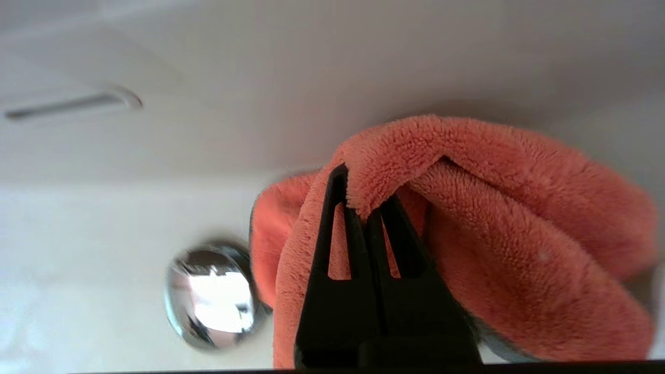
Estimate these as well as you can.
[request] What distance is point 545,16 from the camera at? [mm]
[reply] Roughly 115 millimetres.
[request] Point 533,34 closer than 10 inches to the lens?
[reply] Yes
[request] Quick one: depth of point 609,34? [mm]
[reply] That's 112 millimetres.
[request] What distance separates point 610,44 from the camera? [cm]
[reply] It's 11.3 centimetres away.
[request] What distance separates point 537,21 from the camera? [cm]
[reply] It's roughly 11.7 centimetres from the lens.
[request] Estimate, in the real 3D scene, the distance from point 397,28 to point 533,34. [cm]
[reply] They're about 4.9 centimetres apart.
